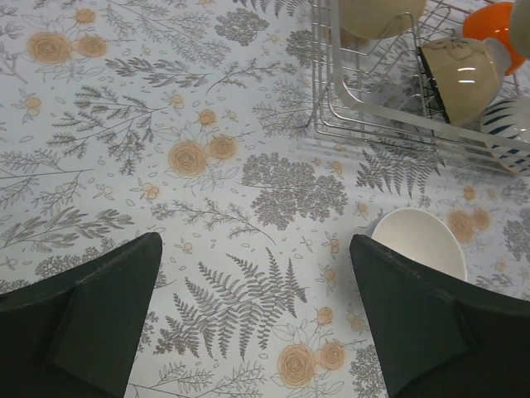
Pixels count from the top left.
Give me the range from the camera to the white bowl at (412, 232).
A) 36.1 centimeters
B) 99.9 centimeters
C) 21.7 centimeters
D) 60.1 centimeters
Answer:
A) 36.1 centimeters
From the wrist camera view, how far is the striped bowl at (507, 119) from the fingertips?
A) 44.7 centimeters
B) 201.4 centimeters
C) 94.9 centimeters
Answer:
A) 44.7 centimeters
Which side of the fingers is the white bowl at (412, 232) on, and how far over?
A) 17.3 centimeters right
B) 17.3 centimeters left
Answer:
A) 17.3 centimeters right
